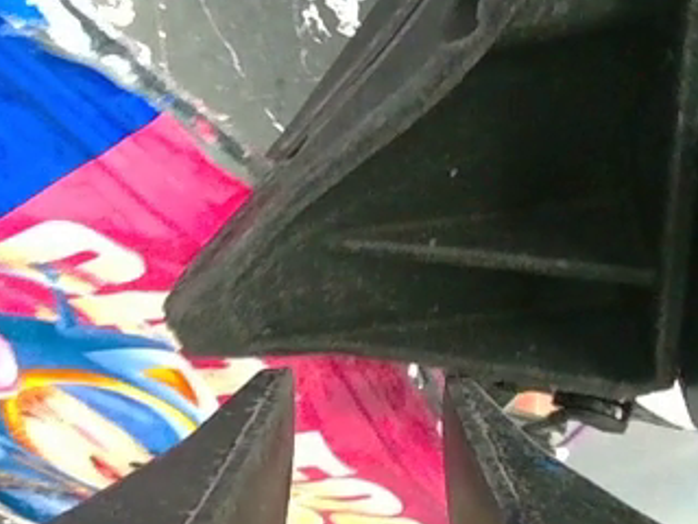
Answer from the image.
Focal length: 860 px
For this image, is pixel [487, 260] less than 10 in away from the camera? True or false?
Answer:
true
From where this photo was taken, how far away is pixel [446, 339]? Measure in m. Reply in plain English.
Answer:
From the viewpoint of this photo, pixel [446, 339] is 0.136 m away.
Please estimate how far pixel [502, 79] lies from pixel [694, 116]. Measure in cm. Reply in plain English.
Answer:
Pixel [502, 79] and pixel [694, 116] sit about 2.4 cm from each other.
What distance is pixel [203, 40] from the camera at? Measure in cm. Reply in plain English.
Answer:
From the lens, pixel [203, 40] is about 46.1 cm away.
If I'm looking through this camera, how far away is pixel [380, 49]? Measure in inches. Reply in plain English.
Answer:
The depth of pixel [380, 49] is 4.5 in.
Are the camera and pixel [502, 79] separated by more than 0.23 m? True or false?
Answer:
false
